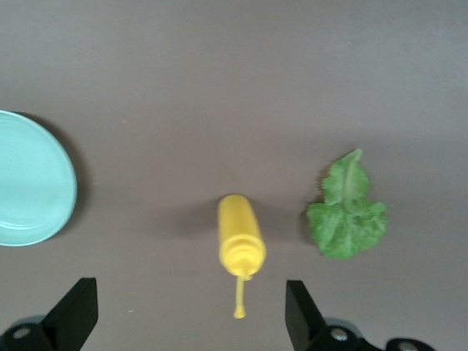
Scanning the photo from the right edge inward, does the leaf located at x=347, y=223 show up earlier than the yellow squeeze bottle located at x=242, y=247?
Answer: Yes.
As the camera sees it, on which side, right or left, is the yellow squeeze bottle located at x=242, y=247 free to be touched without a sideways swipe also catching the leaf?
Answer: Left.
